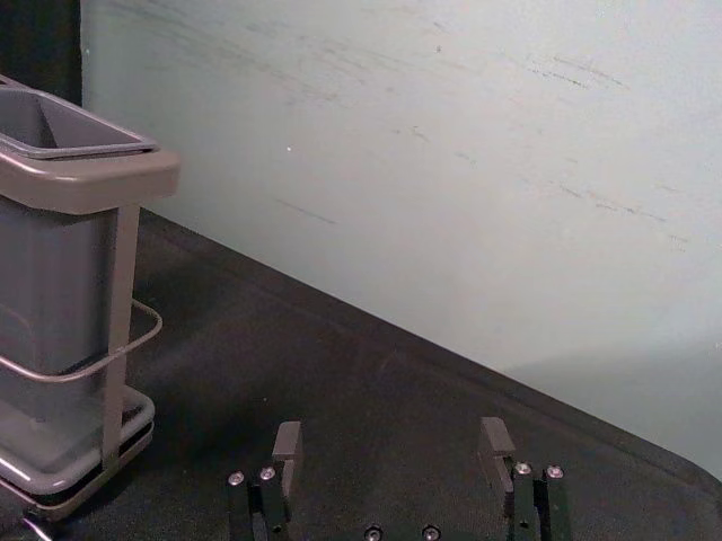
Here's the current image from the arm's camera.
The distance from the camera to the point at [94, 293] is 17 cm.
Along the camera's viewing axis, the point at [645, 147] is 57 cm out.
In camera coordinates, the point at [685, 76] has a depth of 53 cm.
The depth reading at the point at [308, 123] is 70 cm.
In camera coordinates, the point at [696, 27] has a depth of 52 cm.
